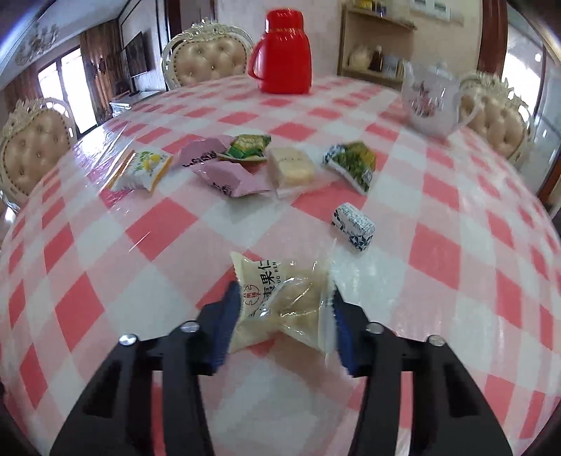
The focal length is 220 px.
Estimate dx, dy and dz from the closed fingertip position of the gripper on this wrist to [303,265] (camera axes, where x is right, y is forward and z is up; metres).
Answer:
(0.014, 0.019, 0.014)

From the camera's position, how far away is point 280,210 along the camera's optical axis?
183 millimetres

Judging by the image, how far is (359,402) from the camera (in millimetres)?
88

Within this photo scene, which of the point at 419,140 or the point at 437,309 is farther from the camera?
the point at 419,140

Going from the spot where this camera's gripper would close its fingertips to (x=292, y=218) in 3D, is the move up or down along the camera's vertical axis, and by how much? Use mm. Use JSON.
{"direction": "up", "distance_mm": 49}

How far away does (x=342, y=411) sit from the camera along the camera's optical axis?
0.09 m

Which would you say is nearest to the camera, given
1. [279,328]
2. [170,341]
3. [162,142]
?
[170,341]

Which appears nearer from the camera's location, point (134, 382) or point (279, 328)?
point (134, 382)

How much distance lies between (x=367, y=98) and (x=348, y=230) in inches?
19.99

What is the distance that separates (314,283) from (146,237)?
0.14 m

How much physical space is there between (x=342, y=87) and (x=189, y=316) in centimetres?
68.9

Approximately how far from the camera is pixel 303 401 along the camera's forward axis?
3.57 inches

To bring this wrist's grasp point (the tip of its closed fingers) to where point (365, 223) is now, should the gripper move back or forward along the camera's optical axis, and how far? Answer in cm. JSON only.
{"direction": "forward", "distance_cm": 2.0}

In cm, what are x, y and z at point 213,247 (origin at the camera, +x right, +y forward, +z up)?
(-5.1, 15.7, -1.1)

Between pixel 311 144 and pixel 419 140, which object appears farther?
pixel 419 140

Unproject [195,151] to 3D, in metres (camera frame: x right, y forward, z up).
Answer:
(-0.097, 0.218, 0.092)

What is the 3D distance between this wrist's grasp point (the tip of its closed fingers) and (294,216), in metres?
0.07

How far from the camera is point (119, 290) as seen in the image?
5.03 inches

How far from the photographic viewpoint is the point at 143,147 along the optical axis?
278 mm

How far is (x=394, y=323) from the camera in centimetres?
11.8

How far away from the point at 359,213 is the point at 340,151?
93 millimetres

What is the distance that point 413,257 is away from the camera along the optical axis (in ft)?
0.49

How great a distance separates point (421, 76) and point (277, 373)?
494 mm

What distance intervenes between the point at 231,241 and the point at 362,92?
0.61 meters

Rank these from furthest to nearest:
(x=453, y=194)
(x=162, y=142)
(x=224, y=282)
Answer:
(x=162, y=142)
(x=453, y=194)
(x=224, y=282)

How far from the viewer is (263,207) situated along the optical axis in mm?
184

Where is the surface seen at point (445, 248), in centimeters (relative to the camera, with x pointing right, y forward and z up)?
(15.1, 15.6, -1.4)
